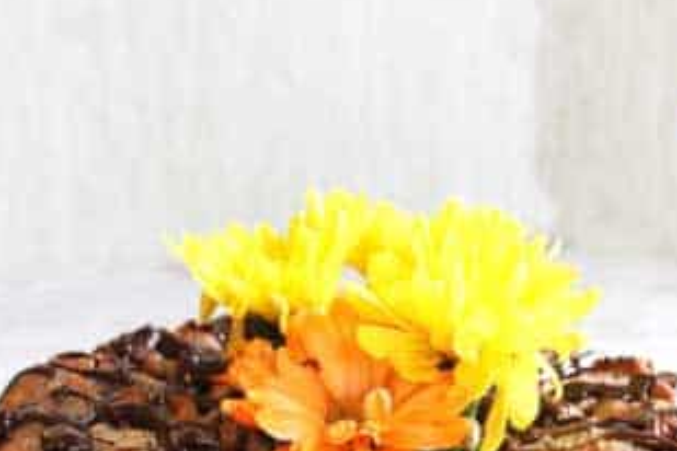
Could a parallel gripper set to 140 millimeters close around the yellow chrysanthemum located at [472, 309]?
[A] No
[B] Yes
[B]
